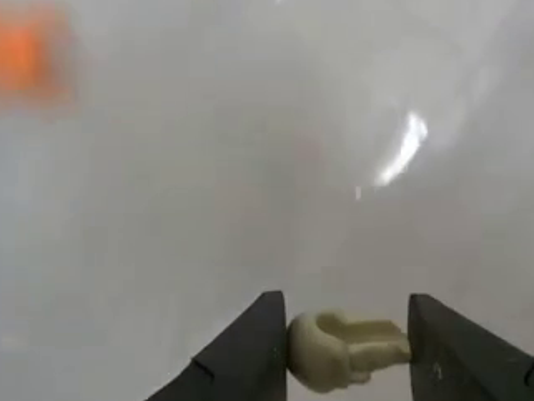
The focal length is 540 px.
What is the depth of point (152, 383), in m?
0.160
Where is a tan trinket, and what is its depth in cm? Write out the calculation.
Pixel: (343, 348)
Endpoints: (350, 318), (350, 385)
Apparent span = 385 - 318 = 67 px
Real span ≈ 1.2 cm
Depth = focal length * real span / apparent span = 540 * 1.2 / 67 = 9.7 cm
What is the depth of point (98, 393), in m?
0.160
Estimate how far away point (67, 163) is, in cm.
15.2
